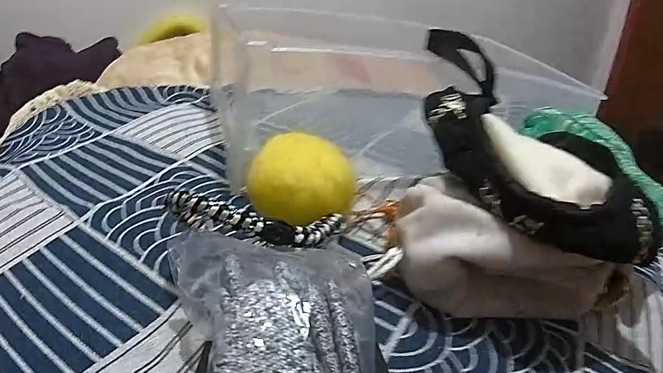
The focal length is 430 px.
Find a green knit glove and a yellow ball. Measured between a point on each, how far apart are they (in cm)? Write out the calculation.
Green knit glove: at (546, 121), depth ≈ 19.1 cm
Yellow ball: at (299, 180), depth ≈ 17.0 cm
Offset in the image plane ≈ 13.6 cm
Depth offset = 19.1 − 17.0 = 2.1 cm
Straight-line distance = √(offset in the image plane² + depth offset²) = √(13.6² + 2.1²) = 13.8 cm
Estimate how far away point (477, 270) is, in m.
0.143
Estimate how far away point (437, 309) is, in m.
0.161
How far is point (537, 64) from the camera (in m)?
0.286
